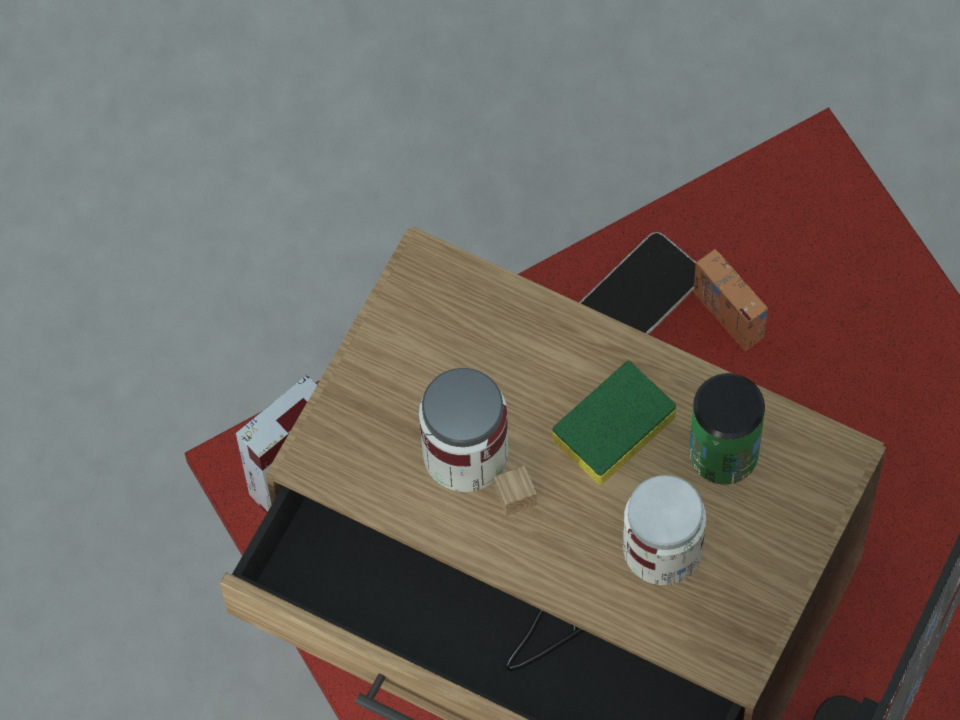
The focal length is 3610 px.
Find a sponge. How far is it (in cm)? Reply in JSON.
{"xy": [614, 422], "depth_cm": 341.2}
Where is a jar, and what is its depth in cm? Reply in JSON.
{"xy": [464, 430], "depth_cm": 331.2}
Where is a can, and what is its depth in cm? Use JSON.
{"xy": [726, 428], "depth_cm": 330.9}
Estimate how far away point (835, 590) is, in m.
3.589
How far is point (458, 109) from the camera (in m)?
4.610
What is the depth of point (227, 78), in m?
4.634
